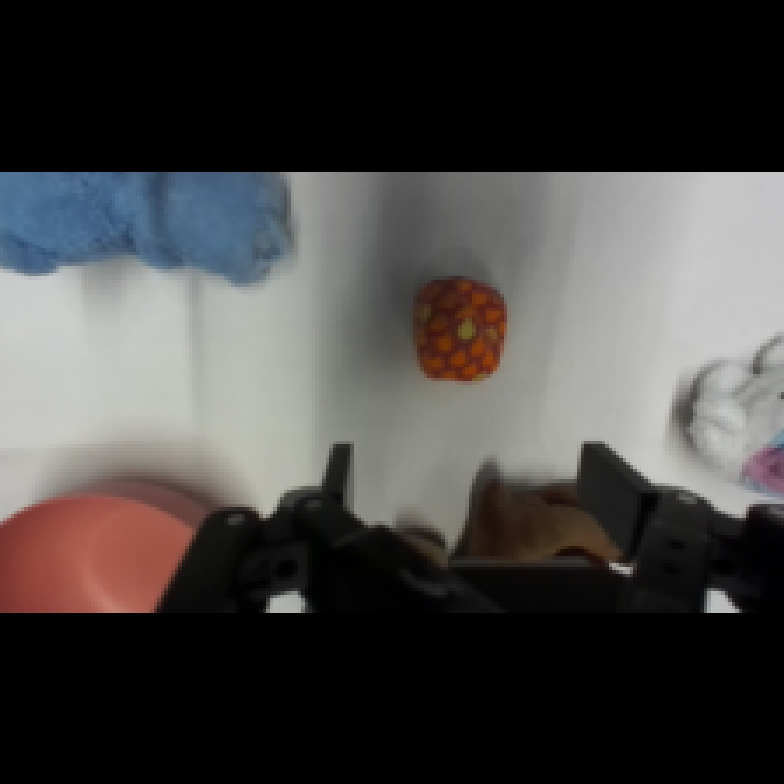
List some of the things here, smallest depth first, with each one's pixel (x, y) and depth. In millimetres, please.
blue plush toy: [232, 225], 233 mm
orange patterned ball: [460, 323], 244 mm
brown plush toy: [551, 523], 289 mm
white plush toy: [736, 428], 301 mm
pink bowl: [89, 551], 322 mm

